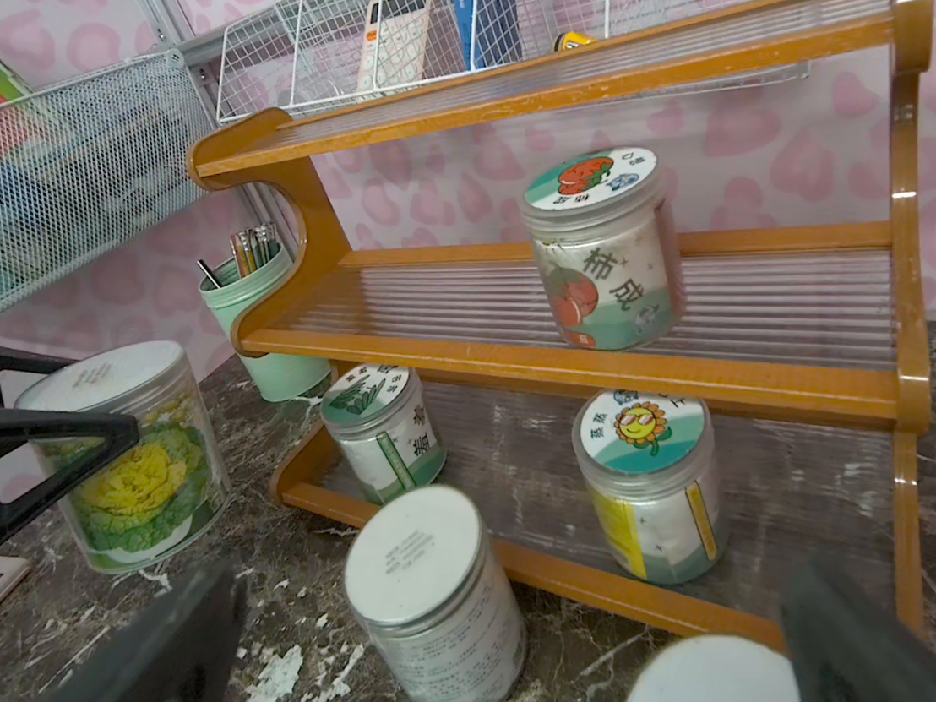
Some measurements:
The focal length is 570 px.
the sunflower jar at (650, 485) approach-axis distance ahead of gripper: 6.9 inches
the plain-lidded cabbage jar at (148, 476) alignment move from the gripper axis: 7.8 inches left, 5.7 inches down
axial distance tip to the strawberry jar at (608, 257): 8.3 inches
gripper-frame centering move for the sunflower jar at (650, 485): 3.2 inches right, 6.0 inches down
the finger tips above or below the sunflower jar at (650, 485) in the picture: below
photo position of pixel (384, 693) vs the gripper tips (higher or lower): lower
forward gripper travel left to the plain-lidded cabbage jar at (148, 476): 6.7 inches
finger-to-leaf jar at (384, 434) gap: 14.9 inches
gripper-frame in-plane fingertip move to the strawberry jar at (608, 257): 2.1 inches right, 1.5 inches down
